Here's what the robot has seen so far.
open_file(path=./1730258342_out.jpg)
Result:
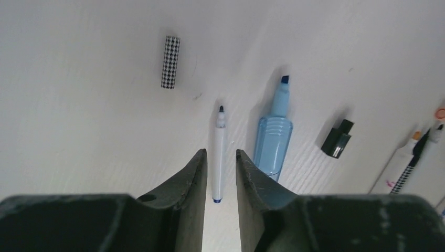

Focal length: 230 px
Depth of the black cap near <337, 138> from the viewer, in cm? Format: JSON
{"result_cm": 18.8}
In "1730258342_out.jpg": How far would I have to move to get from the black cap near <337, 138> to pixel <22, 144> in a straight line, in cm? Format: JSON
{"result_cm": 25.0}
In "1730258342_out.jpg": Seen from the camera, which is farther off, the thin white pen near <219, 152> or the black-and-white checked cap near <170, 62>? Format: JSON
{"result": "thin white pen"}
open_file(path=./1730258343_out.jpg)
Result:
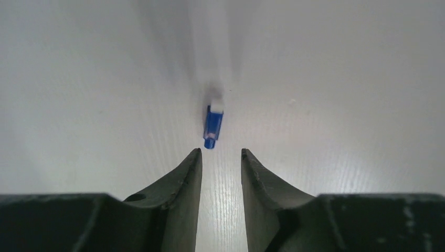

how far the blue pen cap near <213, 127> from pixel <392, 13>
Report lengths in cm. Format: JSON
{"result_cm": 14.1}
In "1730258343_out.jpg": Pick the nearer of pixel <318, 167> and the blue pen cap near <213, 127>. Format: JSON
{"result": "blue pen cap near <213, 127>"}
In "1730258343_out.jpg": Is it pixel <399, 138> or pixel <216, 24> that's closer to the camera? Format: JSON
{"result": "pixel <216, 24>"}
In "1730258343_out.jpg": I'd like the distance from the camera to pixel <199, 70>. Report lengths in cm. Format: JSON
{"result_cm": 15.9}
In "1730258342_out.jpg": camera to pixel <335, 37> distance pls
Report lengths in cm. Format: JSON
{"result_cm": 16.7}
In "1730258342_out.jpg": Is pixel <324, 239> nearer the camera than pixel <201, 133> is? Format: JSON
{"result": true}
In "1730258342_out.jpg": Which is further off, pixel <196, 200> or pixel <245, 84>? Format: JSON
{"result": "pixel <245, 84>"}
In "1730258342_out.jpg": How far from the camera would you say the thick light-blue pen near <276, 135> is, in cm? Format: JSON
{"result_cm": 17.7}
